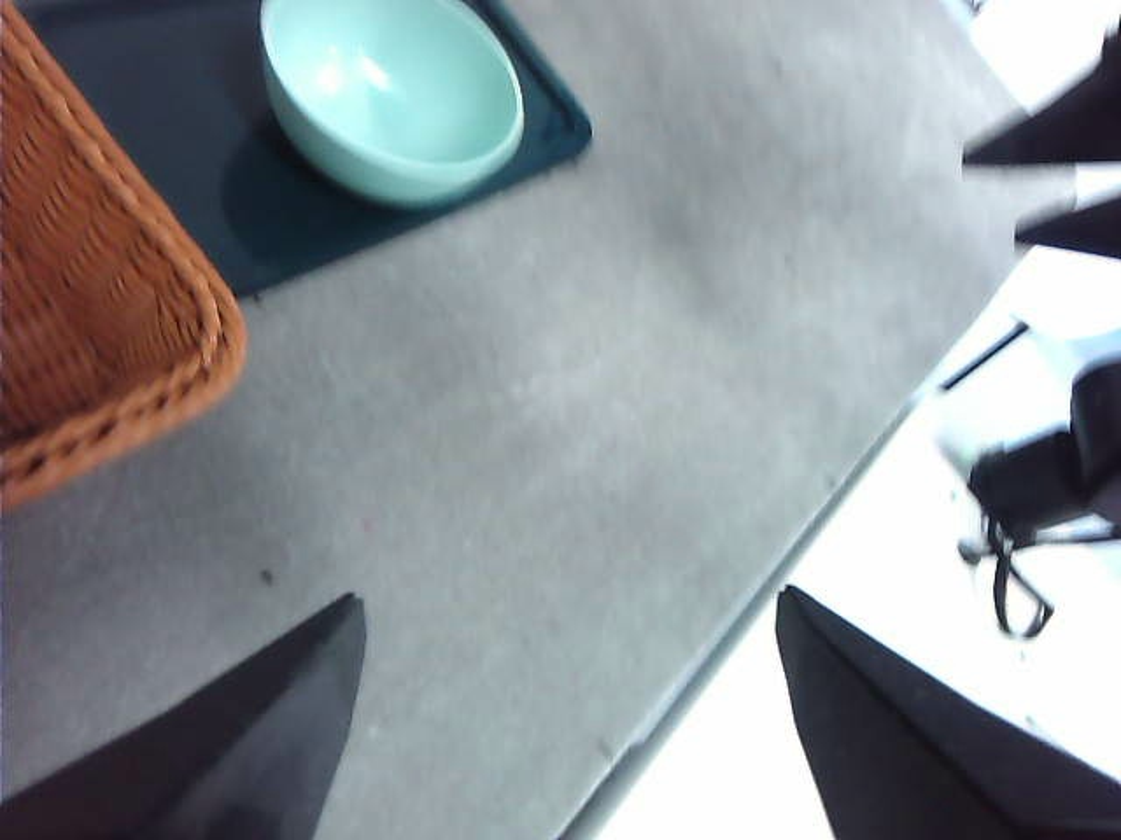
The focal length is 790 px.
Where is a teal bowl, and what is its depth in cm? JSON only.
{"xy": [391, 93], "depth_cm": 42.4}
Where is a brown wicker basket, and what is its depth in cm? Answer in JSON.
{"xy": [90, 331], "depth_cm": 29.7}
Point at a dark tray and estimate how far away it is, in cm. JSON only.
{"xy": [212, 226], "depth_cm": 34.8}
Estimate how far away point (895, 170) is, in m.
0.66
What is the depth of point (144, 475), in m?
0.30
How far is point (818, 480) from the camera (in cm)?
47.4
